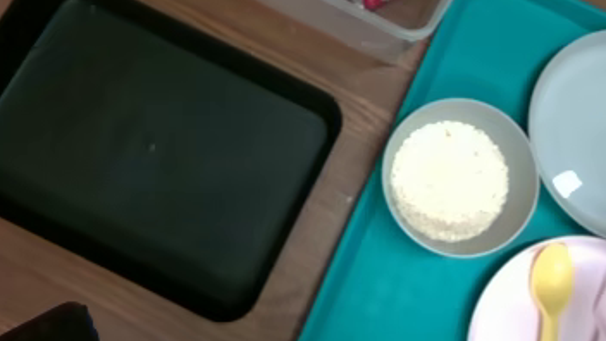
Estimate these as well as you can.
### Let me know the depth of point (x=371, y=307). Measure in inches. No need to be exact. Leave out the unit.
17

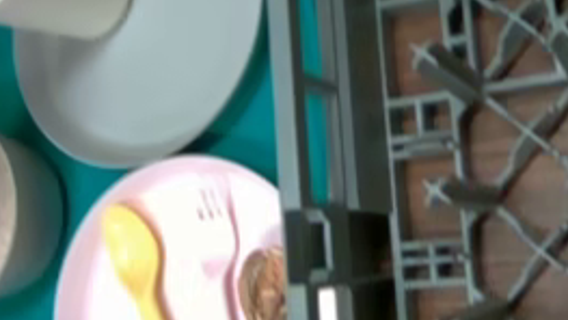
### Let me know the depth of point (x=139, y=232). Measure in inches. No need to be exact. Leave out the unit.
17

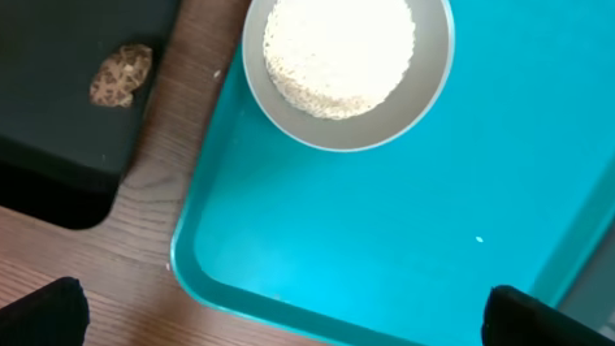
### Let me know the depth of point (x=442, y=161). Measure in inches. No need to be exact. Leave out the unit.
12

